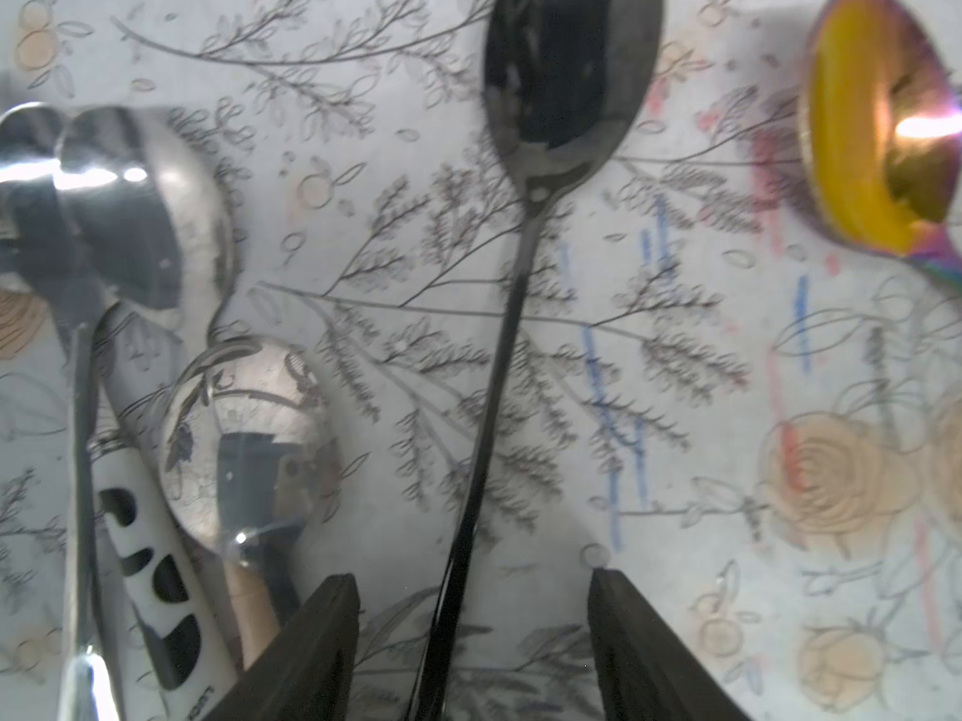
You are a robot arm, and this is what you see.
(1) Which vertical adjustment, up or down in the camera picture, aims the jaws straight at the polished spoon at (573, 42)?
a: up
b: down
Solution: a
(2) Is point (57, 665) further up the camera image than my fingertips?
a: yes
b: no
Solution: b
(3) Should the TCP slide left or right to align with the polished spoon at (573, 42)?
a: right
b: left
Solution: a
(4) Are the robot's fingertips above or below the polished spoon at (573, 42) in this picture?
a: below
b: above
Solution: a
